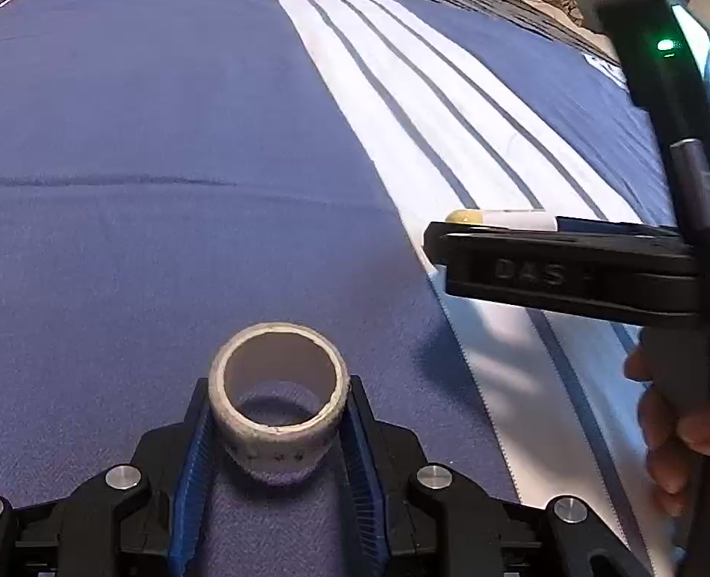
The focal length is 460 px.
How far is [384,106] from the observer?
0.321m

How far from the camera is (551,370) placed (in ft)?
0.592

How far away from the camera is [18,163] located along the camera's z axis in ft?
0.621

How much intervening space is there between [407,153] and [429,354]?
15.0 cm

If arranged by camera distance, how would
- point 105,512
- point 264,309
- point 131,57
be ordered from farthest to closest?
1. point 131,57
2. point 264,309
3. point 105,512

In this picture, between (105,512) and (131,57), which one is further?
(131,57)

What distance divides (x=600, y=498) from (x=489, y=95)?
14.03 inches

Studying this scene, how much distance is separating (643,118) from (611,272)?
0.650 m

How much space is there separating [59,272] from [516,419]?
7.23 inches

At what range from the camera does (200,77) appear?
295mm

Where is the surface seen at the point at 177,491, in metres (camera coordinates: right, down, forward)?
(-0.030, 0.037, 0.072)

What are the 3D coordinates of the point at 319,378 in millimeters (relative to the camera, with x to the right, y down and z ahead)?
(-9, 24, 120)

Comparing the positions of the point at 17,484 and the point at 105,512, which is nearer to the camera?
the point at 105,512

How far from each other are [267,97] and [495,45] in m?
0.418

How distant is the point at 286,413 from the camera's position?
0.433 ft

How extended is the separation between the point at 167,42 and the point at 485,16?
63.3cm

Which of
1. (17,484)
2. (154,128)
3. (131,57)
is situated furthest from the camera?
(131,57)

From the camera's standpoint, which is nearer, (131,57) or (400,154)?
(400,154)

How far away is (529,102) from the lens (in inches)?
15.98

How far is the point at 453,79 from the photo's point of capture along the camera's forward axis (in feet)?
1.303

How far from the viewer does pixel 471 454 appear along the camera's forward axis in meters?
0.146

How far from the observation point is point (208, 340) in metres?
0.152

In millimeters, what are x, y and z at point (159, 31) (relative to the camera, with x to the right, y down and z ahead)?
(-177, -245, 359)
